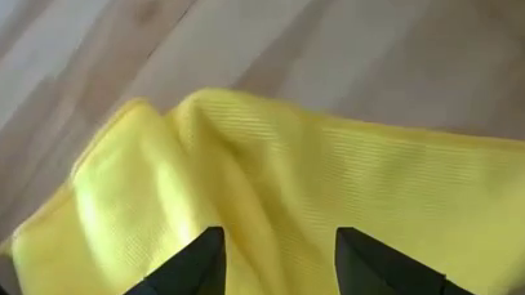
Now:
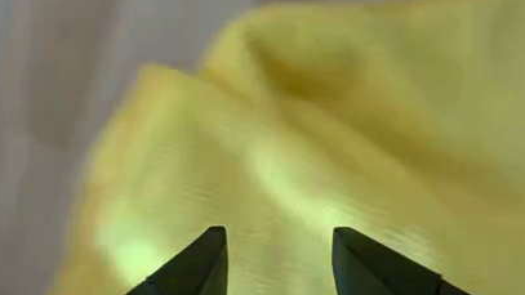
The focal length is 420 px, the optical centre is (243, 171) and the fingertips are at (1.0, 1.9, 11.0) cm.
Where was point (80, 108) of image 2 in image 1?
[107, 105]
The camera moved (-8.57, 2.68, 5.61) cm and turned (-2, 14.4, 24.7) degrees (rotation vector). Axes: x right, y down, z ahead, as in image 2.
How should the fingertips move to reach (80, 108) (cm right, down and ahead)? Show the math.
Same point in image 1: (107, 105)
Lens distortion: small
Without the rotation = (107, 105) rotated by (2, -14.4, -24.7) degrees = (-42, 177)
Parallax in x = -42 - 80 = -122 px
Pixels from centre = -42 - 243 = -285 px
Depth = (focal length × move right - pixels from centre × move ahead) / parallax = (420 × (-8.57) - (-285) × 5.61) / (-122) = (-3599.4 - (-1598.85)) / (-122) = -2000.55 / (-122) = 16.4 cm
Right of the camera = (x - centre x) × depth / focal length = (80 - 243) × 16.4 / 420 = -6.4 cm
Down from the camera = (y - centre y) × depth / focal length = (108 - 171) × 16.4 / 420 = -2.5 cm
Offset = (right, down, depth) - fingertips = (-6.4, -2.5, 16.4) - (1.0, 1.9, 11.0) = (-7.4, -4.4, 5.4) cm
Between the fingers? no
